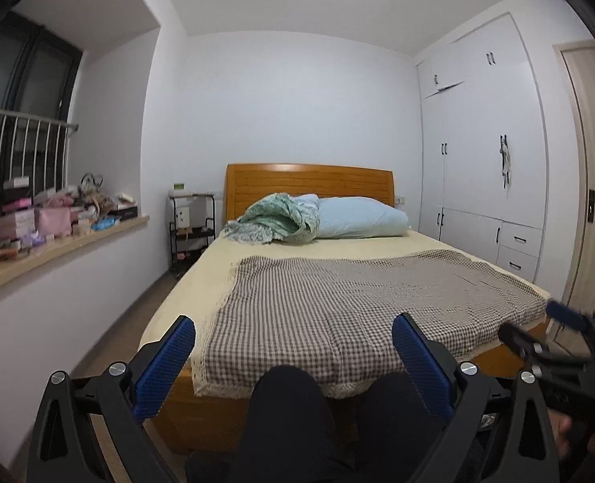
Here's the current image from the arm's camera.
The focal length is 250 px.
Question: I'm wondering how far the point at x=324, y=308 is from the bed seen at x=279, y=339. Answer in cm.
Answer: about 20.6cm

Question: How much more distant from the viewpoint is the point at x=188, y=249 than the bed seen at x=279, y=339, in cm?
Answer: about 158.6cm

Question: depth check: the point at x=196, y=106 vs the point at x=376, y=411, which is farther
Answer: the point at x=196, y=106

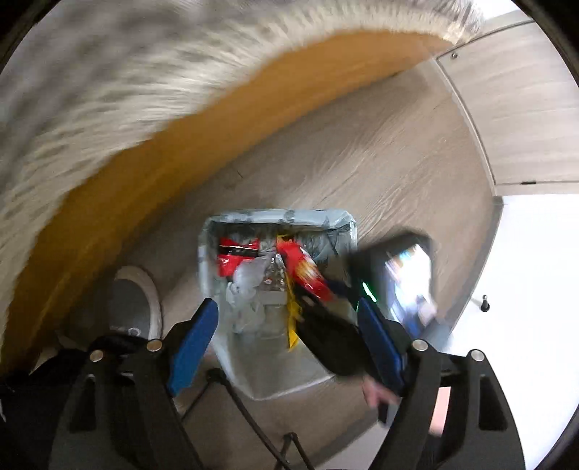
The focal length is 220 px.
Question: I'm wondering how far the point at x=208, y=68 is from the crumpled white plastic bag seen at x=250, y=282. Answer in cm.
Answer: about 35.0cm

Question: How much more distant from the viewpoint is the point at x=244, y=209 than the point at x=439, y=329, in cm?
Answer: about 29.6cm

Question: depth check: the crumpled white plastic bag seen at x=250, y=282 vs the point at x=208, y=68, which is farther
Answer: the crumpled white plastic bag seen at x=250, y=282

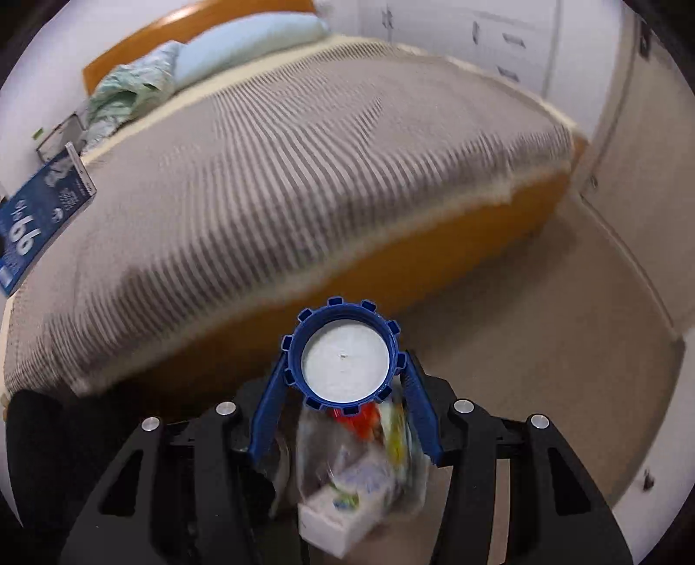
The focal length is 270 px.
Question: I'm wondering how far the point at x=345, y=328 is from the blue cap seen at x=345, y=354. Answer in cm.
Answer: about 1.3cm

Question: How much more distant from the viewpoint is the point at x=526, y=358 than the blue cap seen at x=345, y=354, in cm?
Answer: about 44.8cm

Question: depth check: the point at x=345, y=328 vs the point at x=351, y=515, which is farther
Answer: the point at x=351, y=515

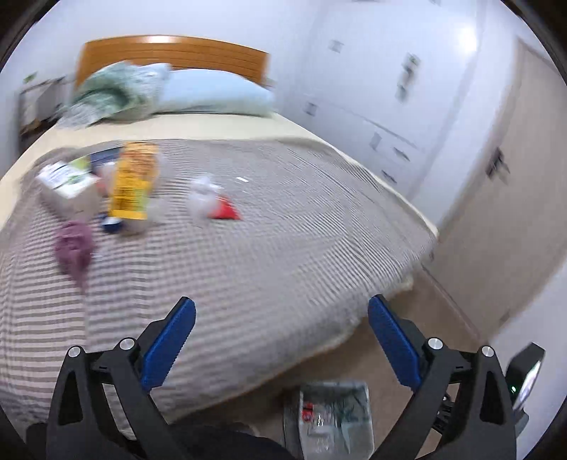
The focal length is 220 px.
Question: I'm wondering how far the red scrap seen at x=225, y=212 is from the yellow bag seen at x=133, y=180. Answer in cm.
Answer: about 18.7cm

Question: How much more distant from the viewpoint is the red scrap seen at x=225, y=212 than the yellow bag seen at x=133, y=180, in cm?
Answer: about 12.7cm

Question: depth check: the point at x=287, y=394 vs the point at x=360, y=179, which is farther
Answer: the point at x=360, y=179

